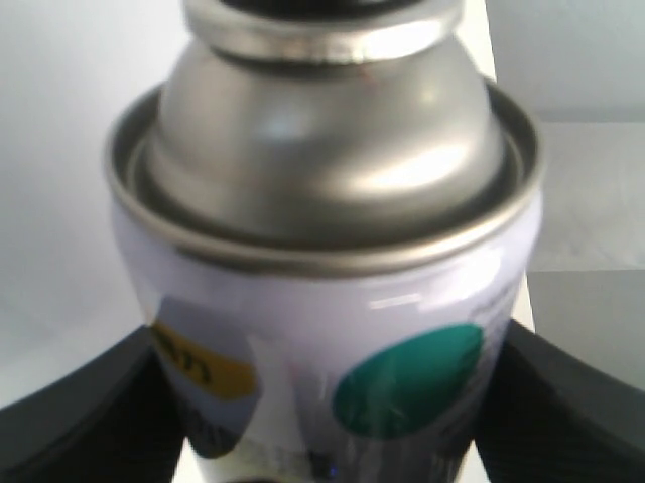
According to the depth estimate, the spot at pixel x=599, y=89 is 0.495 meters from the camera.
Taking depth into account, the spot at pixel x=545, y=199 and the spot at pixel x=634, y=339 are 0.260 meters apart.
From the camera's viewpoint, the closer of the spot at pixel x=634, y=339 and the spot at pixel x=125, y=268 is the spot at pixel x=125, y=268.
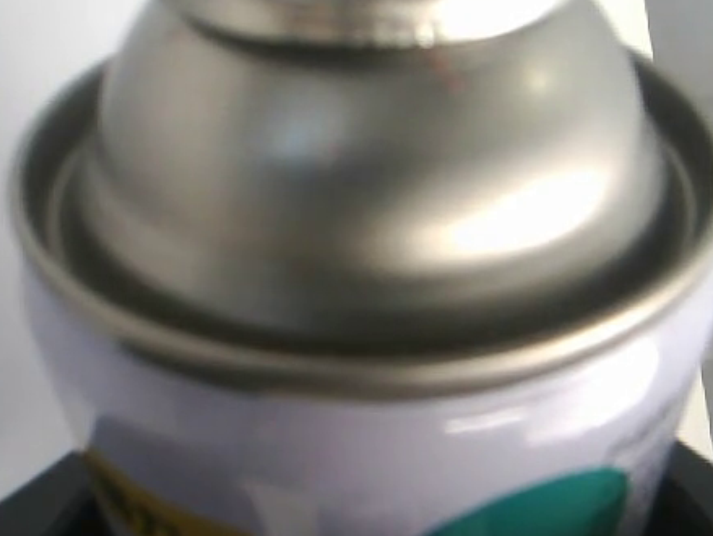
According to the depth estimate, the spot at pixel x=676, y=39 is 0.528 meters from the camera.
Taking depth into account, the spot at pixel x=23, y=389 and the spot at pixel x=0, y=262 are 0.025 meters apart.
